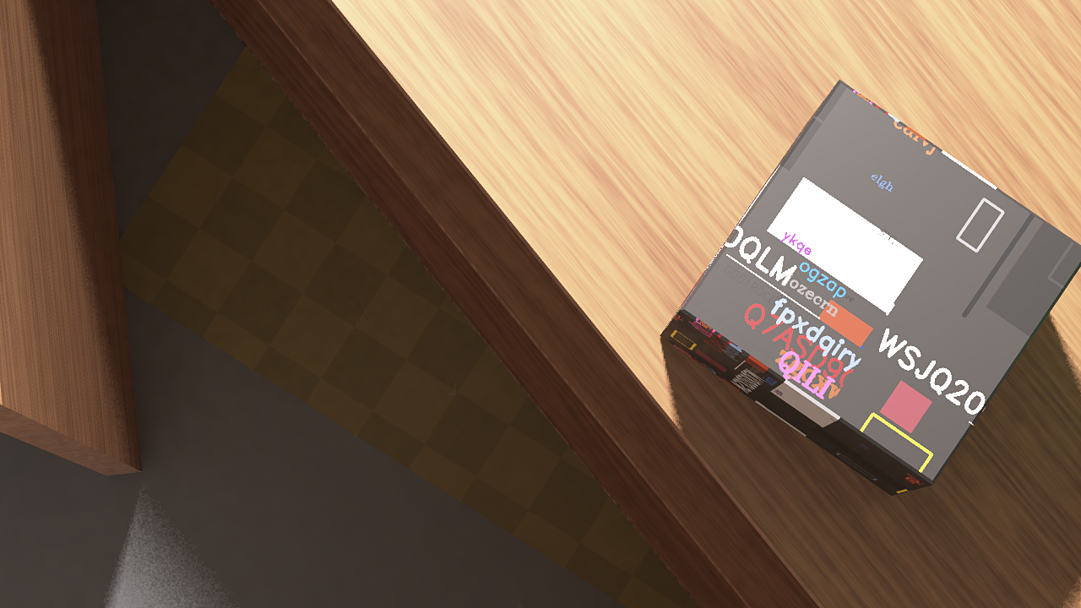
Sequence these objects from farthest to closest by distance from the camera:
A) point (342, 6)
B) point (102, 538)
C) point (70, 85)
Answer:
1. point (102, 538)
2. point (70, 85)
3. point (342, 6)

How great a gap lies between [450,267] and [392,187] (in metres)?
0.04

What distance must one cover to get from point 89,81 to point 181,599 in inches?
8.15

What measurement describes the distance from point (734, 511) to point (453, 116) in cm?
24.1

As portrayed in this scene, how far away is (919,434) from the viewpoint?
0.78m

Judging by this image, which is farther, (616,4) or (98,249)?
(98,249)

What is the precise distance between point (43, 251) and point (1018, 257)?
338 mm

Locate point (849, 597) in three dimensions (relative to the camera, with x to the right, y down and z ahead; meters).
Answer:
(0.082, 0.078, 0.854)

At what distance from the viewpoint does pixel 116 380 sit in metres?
1.19

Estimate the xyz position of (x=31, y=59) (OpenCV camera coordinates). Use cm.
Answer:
(-16.2, -7.8, 101.6)

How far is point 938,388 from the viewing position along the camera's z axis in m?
0.79

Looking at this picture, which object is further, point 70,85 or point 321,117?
point 321,117

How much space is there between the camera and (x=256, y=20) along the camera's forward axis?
1265 millimetres

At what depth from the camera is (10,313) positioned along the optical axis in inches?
35.12

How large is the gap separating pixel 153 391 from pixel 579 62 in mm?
438

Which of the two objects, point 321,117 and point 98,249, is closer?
point 98,249

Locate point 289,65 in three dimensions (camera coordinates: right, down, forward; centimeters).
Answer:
(-9.9, -9.4, 126.4)

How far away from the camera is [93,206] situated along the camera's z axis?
1.17 metres

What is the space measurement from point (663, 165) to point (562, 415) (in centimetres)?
39.9

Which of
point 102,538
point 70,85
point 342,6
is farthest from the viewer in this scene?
point 102,538

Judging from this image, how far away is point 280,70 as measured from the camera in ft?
4.14

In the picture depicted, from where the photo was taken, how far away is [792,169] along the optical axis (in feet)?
2.59

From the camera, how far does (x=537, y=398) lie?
1254 mm
